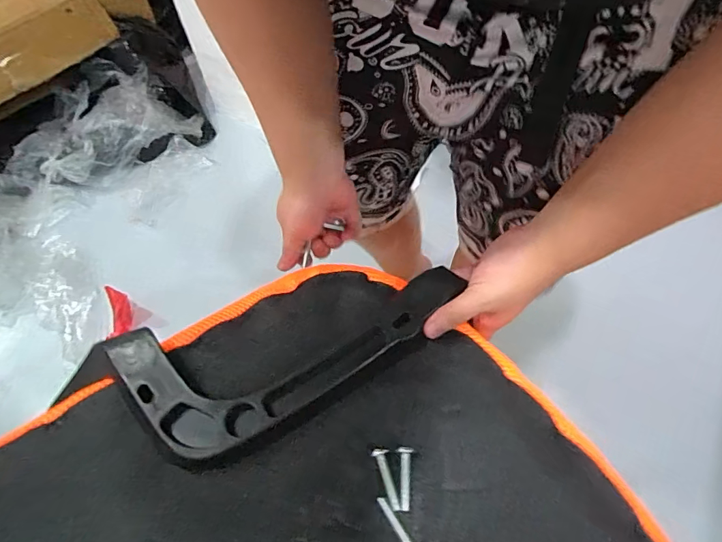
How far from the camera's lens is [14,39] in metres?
1.089

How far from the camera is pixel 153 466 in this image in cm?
31.2

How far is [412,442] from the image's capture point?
30.7 centimetres

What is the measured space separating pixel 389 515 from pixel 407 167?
34.1 centimetres

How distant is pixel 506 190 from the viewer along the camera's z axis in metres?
0.411

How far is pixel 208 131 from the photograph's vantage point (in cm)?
121.3

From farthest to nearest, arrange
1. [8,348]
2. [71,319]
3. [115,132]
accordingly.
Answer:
[115,132] → [8,348] → [71,319]

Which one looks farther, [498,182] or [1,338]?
[1,338]

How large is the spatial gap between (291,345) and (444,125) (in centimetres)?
24.6

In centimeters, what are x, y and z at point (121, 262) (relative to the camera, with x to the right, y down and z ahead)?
(-55.6, -2.1, 103.5)

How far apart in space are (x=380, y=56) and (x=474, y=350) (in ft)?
0.856

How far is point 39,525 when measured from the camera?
29.6cm

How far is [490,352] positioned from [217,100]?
3.709 ft

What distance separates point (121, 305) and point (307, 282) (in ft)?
2.199

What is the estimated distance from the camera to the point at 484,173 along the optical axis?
0.424 m

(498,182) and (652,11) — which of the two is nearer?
(652,11)

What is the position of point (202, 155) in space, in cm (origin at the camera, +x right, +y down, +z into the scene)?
(-42.1, -30.8, 117.1)

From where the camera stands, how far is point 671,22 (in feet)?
0.902

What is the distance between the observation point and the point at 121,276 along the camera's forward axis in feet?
3.322

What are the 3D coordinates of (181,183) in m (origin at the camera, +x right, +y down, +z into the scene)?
(-0.455, -0.222, 1.124)

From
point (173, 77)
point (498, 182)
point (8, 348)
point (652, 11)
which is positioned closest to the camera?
point (652, 11)

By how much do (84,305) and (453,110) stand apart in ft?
2.932

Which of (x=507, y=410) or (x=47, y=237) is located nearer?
(x=507, y=410)
